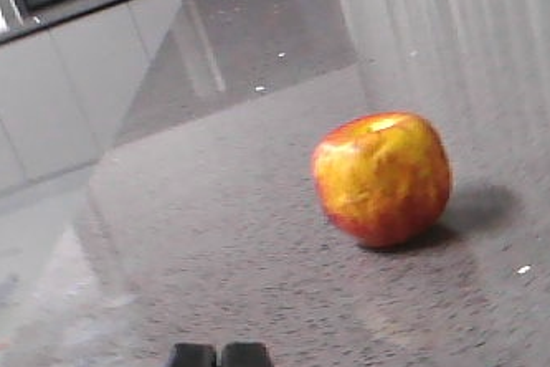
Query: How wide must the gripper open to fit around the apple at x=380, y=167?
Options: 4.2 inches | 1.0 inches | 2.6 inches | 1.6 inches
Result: 2.6 inches
